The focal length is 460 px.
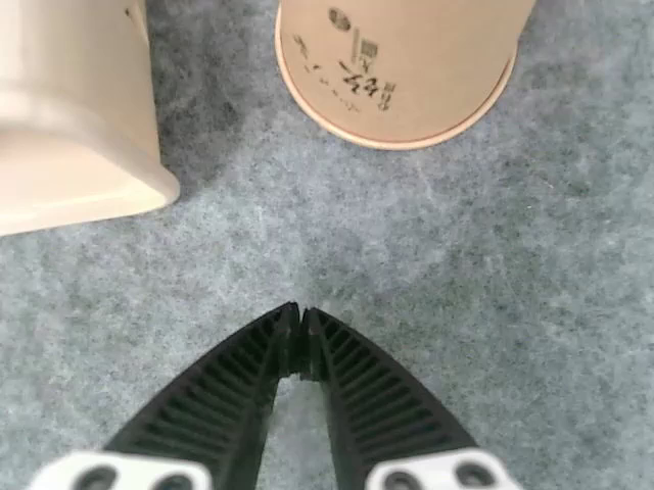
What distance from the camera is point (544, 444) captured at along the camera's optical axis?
0.150m

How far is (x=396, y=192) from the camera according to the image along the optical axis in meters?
0.160

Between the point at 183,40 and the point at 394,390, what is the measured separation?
14.3 cm

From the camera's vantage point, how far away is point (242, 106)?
0.541 ft

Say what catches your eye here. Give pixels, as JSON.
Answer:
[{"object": "cup", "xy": [399, 62]}]

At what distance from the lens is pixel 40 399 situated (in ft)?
0.515

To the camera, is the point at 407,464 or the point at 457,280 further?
the point at 457,280

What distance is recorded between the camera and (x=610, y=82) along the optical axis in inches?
6.29

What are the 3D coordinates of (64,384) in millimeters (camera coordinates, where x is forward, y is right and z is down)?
(157, -92, 47)

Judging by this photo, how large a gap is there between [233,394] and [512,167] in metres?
0.118

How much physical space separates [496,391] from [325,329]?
6.8 cm

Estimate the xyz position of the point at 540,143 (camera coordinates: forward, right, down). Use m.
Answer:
(0.159, 0.070, -0.035)

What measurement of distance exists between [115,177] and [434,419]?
12.3 cm

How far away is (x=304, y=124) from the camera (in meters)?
0.164

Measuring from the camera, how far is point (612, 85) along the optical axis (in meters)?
0.160

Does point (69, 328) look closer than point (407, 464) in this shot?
No

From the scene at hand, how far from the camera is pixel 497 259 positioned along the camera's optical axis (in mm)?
156

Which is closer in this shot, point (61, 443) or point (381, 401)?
point (381, 401)
